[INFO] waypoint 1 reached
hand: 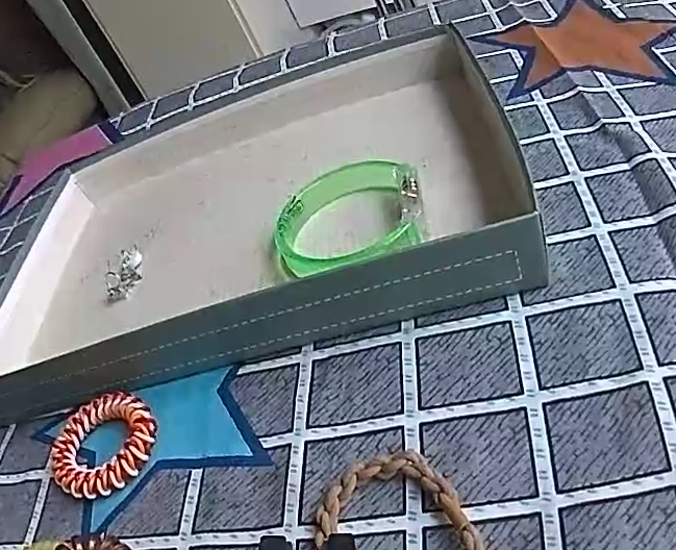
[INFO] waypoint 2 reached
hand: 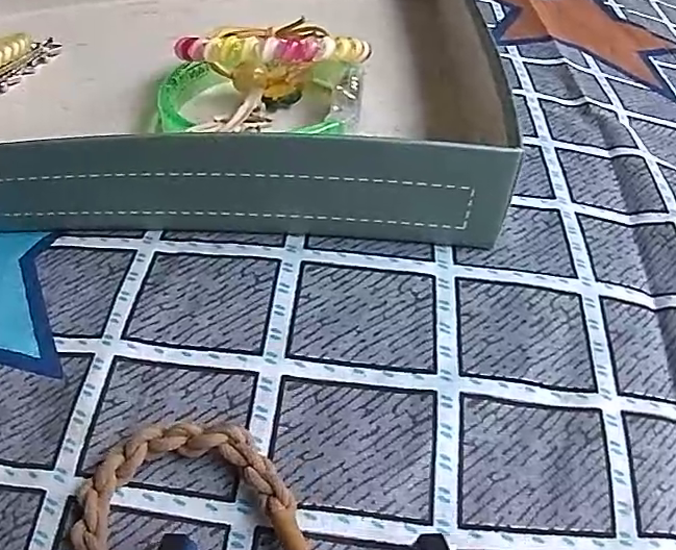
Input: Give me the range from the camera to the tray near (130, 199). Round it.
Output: I'd say 7 in.
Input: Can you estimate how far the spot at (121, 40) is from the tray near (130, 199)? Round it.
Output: Best guess: 6 in.
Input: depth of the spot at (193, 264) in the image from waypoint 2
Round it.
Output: About 7 in.
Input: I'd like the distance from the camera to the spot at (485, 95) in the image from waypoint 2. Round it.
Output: Roughly 8 in.
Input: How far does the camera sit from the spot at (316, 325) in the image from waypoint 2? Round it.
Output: 7 in.
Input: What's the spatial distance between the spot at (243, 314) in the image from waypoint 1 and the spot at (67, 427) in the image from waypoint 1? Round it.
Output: Estimated: 4 in.
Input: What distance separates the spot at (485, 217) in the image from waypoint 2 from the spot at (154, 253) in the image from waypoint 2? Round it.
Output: Roughly 4 in.
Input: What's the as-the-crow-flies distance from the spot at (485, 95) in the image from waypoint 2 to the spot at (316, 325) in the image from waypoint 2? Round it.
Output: They're about 4 in apart.
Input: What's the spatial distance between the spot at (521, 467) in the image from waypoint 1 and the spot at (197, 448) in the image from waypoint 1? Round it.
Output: Roughly 5 in.
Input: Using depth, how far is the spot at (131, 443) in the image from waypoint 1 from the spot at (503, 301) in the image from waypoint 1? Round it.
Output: 6 in
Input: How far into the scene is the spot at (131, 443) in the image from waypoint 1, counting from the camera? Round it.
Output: That's 10 in.
